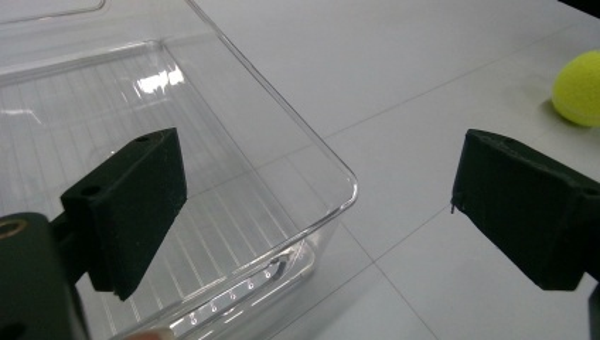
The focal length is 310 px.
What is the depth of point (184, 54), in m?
0.26
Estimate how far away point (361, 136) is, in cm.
23.9
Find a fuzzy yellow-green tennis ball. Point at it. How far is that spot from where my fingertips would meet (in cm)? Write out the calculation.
Where the fingertips would meet: pixel (313, 156), depth ~ 10.8 cm
Fuzzy yellow-green tennis ball: pixel (576, 91), depth ~ 26.1 cm
Forward = object depth - fingertip depth = 26.1 - 10.8 = 15.3 cm
Right of the fingertips ~ 23.2 cm
Down from the fingertips ~ -6.3 cm
Straight-line distance = sqrt(forward**2 + right**2 + down**2) = sqrt(15.3**2 + 23.2**2 + (-6.3)**2) = 28.5 cm
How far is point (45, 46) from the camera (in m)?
0.26
